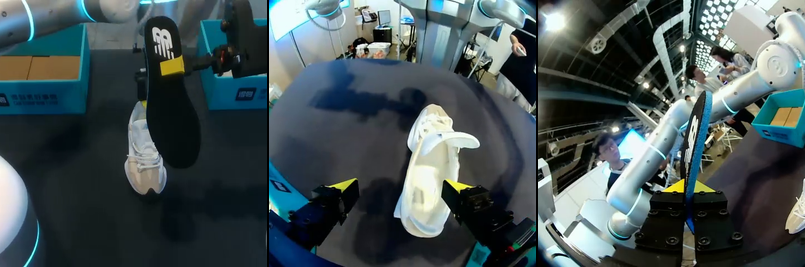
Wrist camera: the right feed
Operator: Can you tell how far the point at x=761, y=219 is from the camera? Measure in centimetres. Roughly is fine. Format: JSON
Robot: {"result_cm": 27}
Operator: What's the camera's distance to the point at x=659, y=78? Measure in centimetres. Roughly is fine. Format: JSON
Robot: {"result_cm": 647}
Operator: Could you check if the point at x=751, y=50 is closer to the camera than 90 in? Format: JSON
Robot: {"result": false}
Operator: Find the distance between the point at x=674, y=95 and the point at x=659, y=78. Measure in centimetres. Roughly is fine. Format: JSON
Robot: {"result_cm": 150}
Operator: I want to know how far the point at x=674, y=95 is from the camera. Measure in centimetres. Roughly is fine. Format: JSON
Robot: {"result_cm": 725}
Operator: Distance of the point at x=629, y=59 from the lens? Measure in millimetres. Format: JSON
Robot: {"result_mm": 3998}
